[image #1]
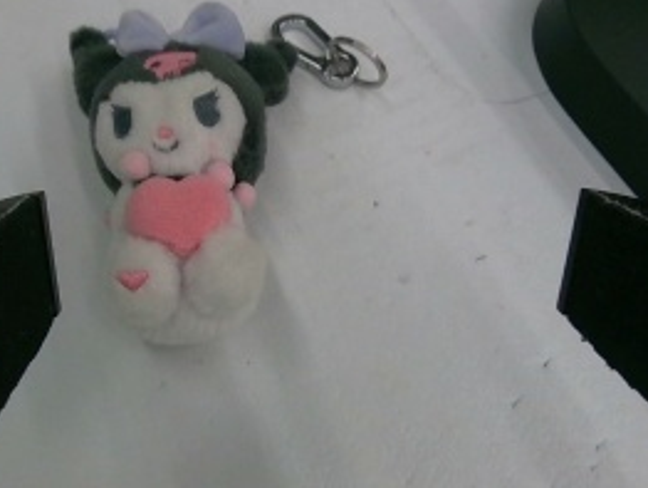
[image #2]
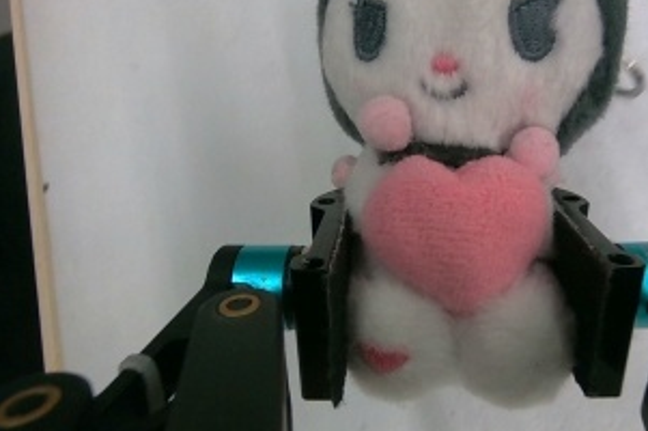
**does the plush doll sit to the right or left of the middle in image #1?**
left

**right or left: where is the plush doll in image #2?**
right

